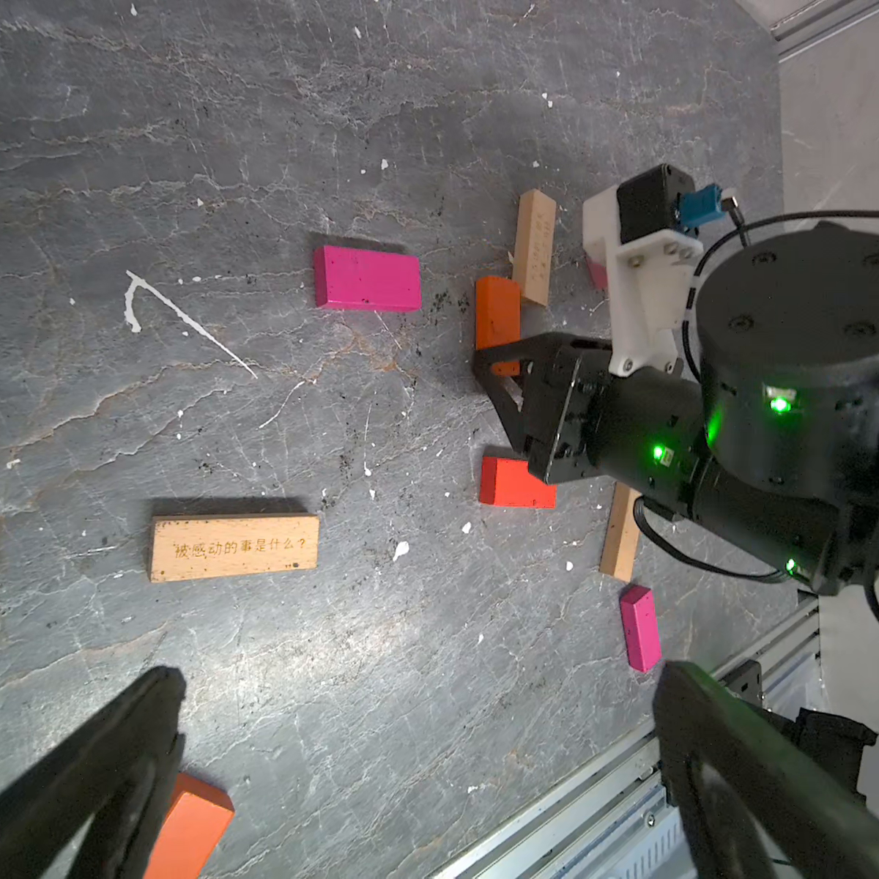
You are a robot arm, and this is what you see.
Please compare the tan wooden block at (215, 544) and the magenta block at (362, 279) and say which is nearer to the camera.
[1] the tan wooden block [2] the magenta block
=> [1]
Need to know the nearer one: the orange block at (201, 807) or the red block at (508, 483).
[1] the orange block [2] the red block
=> [1]
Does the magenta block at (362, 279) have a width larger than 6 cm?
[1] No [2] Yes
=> [1]
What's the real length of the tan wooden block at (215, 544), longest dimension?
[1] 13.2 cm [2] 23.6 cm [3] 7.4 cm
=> [3]
